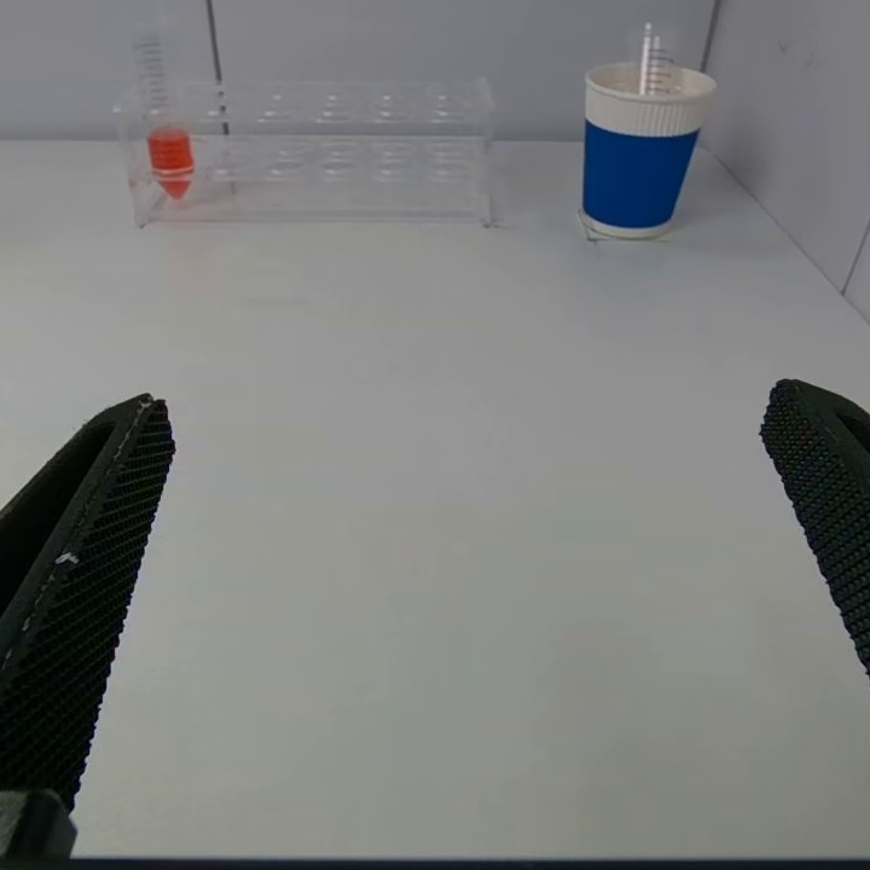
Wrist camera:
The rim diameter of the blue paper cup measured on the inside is 68 mm.
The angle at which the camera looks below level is 38 deg.
